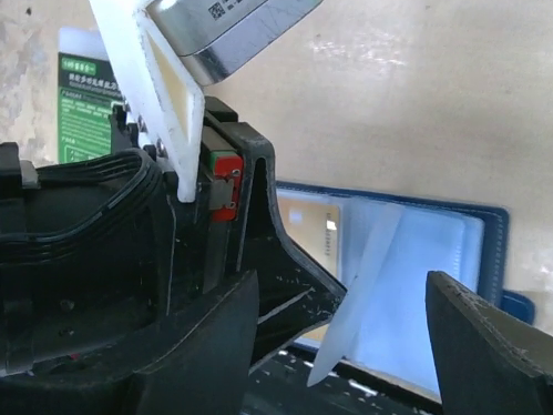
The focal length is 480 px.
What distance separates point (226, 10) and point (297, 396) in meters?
0.259

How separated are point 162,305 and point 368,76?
15.9 centimetres

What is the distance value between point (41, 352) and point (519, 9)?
0.718ft

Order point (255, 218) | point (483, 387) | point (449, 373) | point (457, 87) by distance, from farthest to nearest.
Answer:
point (457, 87)
point (255, 218)
point (449, 373)
point (483, 387)

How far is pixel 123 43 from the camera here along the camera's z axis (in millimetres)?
122

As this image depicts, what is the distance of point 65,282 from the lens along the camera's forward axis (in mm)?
136

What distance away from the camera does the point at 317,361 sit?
284mm

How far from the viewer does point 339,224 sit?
0.263 meters

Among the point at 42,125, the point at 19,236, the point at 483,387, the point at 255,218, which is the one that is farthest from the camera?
the point at 42,125

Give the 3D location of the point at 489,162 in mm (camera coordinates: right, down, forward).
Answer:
(101, -21, 217)

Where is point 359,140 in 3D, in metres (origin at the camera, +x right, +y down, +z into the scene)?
(0.045, -0.036, 0.255)

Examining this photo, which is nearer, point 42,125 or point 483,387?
point 483,387

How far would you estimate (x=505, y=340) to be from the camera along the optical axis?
8.4cm

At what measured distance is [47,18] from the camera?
1.270 feet

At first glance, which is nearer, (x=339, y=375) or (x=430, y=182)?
(x=430, y=182)

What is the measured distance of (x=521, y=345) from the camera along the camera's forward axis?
81 mm

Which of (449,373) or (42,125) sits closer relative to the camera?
(449,373)

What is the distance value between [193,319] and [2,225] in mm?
61

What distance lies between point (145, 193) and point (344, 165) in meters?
0.147

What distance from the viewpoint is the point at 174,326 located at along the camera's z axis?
0.099 m

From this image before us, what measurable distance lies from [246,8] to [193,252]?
67 millimetres

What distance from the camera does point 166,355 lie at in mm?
83

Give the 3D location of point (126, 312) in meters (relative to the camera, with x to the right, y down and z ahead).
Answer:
(-0.043, 0.030, 0.147)
